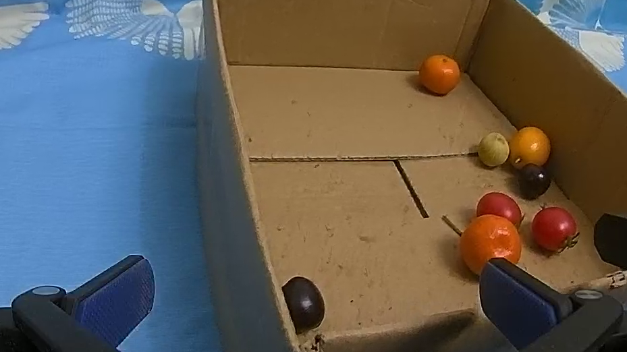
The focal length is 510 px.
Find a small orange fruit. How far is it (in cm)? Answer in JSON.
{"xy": [441, 71], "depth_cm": 46.1}
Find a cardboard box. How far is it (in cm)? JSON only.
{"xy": [332, 168], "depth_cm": 37.5}
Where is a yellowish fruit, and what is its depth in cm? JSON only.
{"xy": [493, 148], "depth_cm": 39.3}
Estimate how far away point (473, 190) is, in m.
0.378
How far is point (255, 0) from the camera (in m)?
0.423
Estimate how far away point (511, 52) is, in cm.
45.1
